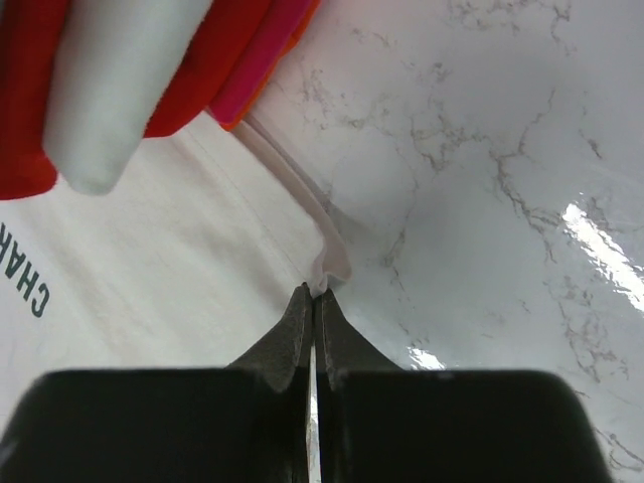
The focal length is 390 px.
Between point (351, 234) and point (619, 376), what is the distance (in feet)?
0.33

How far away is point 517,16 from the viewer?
122mm

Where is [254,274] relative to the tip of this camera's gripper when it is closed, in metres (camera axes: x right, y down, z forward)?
(-0.028, -0.006, 0.029)

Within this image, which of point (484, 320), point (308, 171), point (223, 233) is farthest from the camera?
point (223, 233)

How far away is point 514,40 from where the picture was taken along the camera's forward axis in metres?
0.12

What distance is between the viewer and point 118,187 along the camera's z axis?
20.9 centimetres

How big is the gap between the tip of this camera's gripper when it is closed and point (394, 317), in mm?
33

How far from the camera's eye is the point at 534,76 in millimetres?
123

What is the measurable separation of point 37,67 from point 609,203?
159 mm

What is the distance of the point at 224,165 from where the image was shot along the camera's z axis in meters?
0.18

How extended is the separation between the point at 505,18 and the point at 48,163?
0.15m

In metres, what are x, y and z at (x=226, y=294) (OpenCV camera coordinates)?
(-0.045, 0.025, 0.188)

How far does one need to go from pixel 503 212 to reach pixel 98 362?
246 millimetres

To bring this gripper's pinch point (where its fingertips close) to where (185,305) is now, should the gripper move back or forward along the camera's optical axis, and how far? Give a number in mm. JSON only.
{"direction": "forward", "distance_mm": 53}

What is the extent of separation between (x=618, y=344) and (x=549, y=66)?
0.09 m

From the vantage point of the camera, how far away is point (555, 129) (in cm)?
12.3

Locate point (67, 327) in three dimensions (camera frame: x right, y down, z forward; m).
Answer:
(-0.164, 0.055, 0.253)

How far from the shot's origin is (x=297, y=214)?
0.16 meters

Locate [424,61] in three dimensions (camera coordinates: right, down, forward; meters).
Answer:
(0.036, -0.063, 0.136)

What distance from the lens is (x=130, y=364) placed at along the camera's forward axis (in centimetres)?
22.9

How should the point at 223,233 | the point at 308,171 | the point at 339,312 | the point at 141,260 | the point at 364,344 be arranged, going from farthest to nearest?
the point at 141,260 → the point at 223,233 → the point at 308,171 → the point at 339,312 → the point at 364,344

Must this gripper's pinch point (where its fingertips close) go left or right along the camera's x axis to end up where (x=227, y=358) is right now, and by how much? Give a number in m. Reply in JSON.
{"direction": "left", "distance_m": 0.044}

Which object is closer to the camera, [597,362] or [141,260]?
[597,362]

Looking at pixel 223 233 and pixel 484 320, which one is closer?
pixel 484 320

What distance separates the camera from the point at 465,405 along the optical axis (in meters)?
0.03

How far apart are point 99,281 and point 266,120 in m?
0.15

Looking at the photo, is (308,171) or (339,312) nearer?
(339,312)
